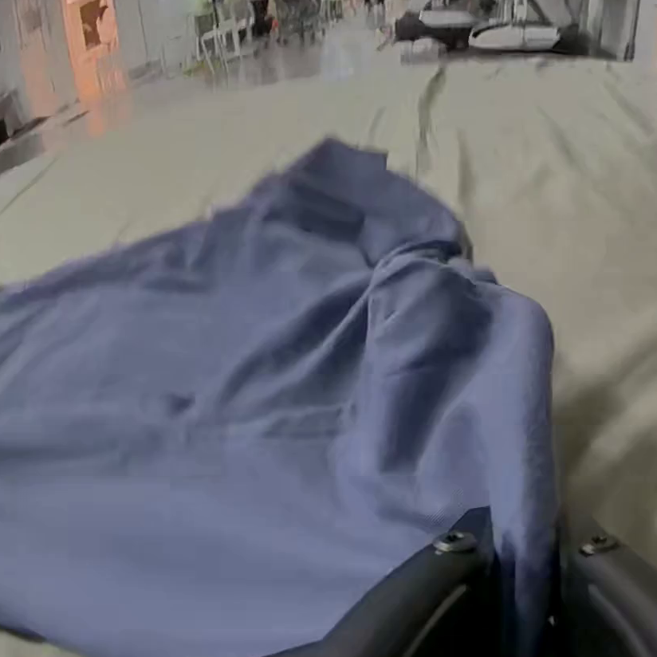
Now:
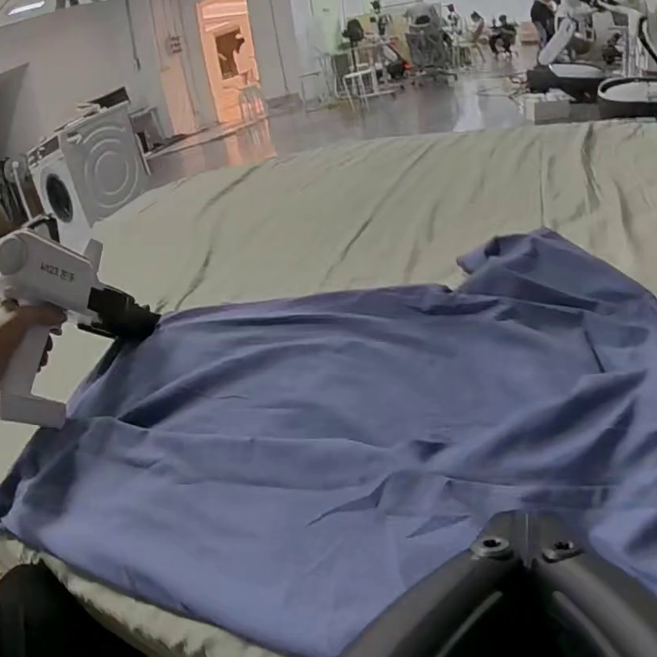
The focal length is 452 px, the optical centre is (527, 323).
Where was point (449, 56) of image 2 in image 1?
[316, 9]
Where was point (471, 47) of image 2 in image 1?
[343, 0]
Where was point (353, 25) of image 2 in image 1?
out of view
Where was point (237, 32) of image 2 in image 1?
out of view
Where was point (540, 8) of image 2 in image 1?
out of view
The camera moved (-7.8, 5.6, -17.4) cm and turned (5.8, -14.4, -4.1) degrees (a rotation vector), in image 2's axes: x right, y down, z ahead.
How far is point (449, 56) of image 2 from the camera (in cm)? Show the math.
Match in image 1: (316, 9)
Lens distortion: too large to triangulate
Depth ~ 556.3 cm
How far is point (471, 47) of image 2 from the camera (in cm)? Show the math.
Match in image 1: (343, 0)
Lens distortion: too large to triangulate
Depth ~ 584.9 cm
